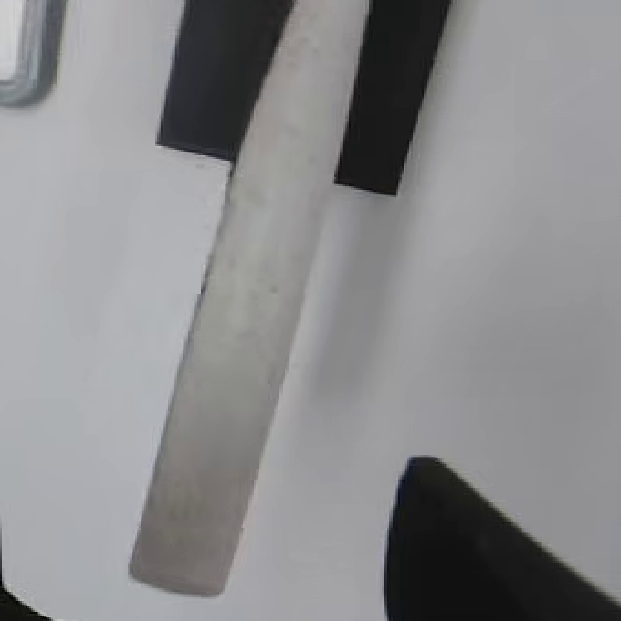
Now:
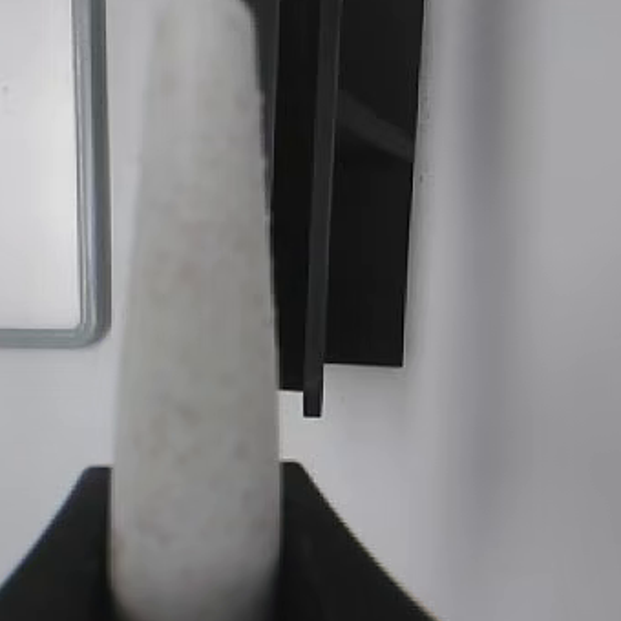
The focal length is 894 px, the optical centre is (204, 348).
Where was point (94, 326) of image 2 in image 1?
[33, 83]
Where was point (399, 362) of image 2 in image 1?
[393, 191]
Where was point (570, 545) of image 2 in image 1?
[541, 422]
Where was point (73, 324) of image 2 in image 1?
[8, 76]
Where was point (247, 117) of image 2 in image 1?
moved
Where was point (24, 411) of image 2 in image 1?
out of view
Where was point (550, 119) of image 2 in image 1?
out of view
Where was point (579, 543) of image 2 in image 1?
[551, 422]
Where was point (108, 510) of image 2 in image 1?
on the gripper
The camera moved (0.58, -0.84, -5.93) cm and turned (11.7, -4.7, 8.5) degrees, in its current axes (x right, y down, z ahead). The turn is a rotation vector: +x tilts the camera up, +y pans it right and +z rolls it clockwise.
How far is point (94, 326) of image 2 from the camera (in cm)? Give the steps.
Same point in image 1: (33, 83)
Lens distortion: small
Corrected for the turn = (33, 83) rotated by (-11.7, 4.7, -8.5) degrees = (90, 296)
Disparity in y = 296 − 326 = -30 px
Pixels from centre = 296 − 348 = -52 px
Depth = (focal length × move down − pixels from centre × move ahead) ÷ disparity = (894 × (-0.84) − (-52) × (-5.93)) ÷ (-30) = (-750.96 − 308.36) ÷ (-30) = -1059.32 ÷ (-30) = 35.3 cm
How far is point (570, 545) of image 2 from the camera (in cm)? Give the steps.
Same point in image 1: (541, 422)
Lens distortion: small
Corrected for the turn = (541, 422) rotated by (-11.7, 4.7, -8.5) degrees = (663, 556)
Disparity in x = 663 − 570 = 93 px
Pixels from centre = 663 − 204 = 459 px
Depth = (focal length × move right − pixels from centre × move ahead) ÷ disparity = (894 × 0.58 − 459 × (-5.93)) ÷ 93 = (518.52 − (-2721.87)) ÷ 93 = 3240.39 ÷ 93 = 34.8 cm
